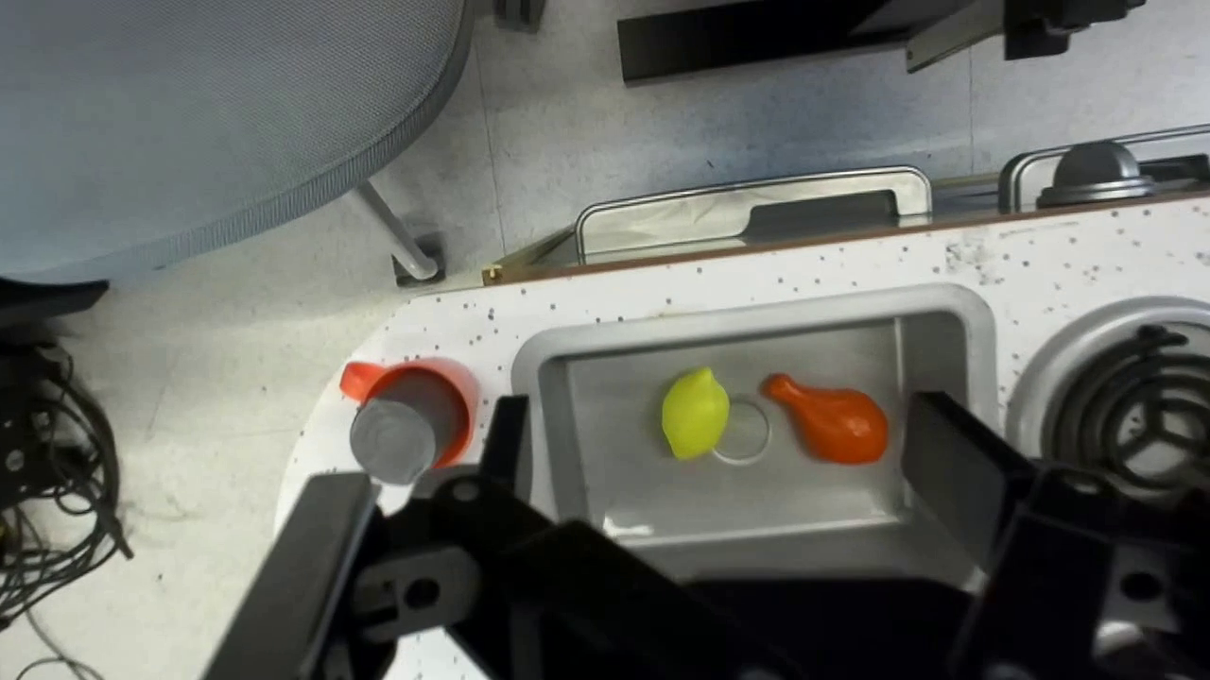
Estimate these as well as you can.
lens-to-lemon at (694, 412) distance (centimeters)	39.7
width of the lemon at (694, 412) in scene (centimeters)	4.2
point-to-point distance the grey sink at (737, 505)–the orange drumstick at (842, 424) (centimeters)	8.9
